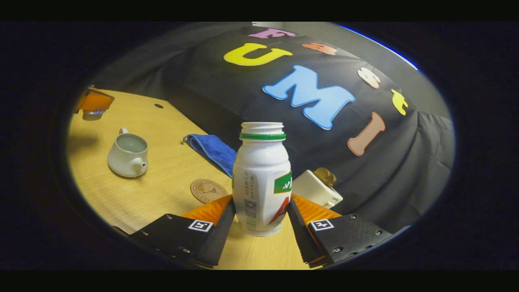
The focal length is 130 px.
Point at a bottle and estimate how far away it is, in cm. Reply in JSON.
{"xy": [262, 173], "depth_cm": 10.1}
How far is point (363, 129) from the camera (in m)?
0.446
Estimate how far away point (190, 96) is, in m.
0.577
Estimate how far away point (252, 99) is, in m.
0.524
